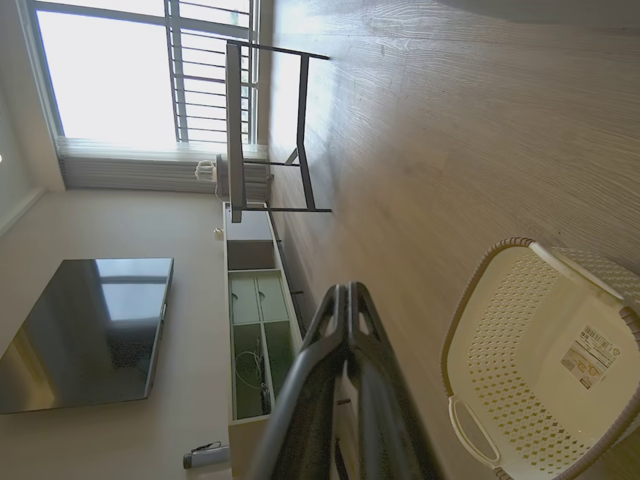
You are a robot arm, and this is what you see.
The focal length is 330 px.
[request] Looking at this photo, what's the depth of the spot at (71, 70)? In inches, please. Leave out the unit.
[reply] 127.1
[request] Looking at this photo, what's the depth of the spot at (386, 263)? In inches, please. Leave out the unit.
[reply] 41.8
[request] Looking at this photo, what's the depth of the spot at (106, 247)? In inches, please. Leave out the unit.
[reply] 105.8
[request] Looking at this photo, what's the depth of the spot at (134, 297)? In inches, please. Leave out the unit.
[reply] 83.8
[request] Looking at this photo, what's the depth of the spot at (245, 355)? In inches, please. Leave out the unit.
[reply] 68.9
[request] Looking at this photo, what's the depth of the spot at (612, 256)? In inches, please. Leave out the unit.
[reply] 16.1
